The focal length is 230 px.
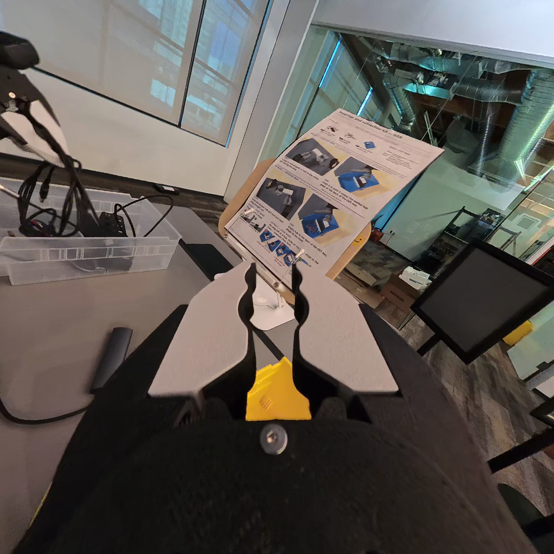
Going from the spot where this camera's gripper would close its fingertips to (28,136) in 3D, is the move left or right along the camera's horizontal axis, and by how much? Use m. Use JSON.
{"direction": "left", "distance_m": 0.389}

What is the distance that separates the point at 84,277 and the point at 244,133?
3581 millimetres

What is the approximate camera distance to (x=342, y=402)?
6.2 centimetres

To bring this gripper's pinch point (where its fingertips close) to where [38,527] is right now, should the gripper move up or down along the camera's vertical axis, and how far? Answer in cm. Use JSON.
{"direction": "down", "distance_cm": 5.2}

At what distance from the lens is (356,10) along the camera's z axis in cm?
241.1

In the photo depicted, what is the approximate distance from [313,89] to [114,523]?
492.9 centimetres

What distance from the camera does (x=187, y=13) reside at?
2278mm

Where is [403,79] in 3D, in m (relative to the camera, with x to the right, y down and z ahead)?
(1.943, -3.036, 3.578)

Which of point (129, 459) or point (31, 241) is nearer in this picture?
point (129, 459)

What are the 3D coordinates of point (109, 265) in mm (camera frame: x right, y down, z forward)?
(-343, -25, 476)

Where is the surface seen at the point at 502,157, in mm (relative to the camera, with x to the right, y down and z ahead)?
(4486, -2382, 4618)

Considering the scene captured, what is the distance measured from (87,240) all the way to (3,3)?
8.862 ft

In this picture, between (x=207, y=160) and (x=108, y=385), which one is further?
(x=207, y=160)

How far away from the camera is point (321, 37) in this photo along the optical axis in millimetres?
2853

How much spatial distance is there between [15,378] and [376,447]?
1.437ft

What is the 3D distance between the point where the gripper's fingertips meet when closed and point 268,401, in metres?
0.339

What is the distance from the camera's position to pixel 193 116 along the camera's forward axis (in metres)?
2.853

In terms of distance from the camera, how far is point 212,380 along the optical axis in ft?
0.217

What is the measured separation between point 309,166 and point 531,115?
454.9 cm

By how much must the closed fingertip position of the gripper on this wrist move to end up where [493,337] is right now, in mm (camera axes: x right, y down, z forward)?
(610, 177, 509)

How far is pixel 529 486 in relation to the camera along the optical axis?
1538 millimetres

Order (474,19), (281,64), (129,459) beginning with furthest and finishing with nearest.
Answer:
(281,64)
(474,19)
(129,459)

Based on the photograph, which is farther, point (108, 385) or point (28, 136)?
point (28, 136)

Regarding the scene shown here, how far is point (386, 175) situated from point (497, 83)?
13.906 ft

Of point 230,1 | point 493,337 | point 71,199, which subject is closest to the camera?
point 71,199

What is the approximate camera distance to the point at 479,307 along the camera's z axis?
2.271 ft

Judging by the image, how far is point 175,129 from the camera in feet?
9.033
